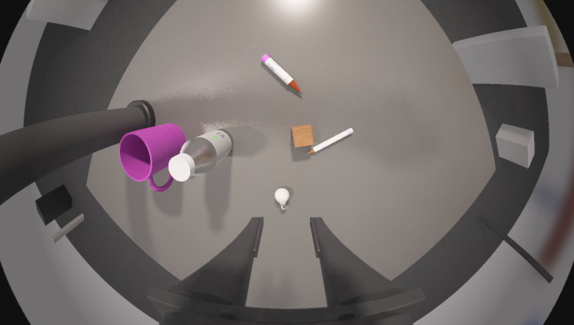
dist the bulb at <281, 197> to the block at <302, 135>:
0.116 m
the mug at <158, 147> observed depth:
0.243 m
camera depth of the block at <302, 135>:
0.298 m
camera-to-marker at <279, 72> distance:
0.284 m
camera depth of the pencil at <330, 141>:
0.323 m
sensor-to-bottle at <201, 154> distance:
0.214 m
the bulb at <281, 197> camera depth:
0.334 m
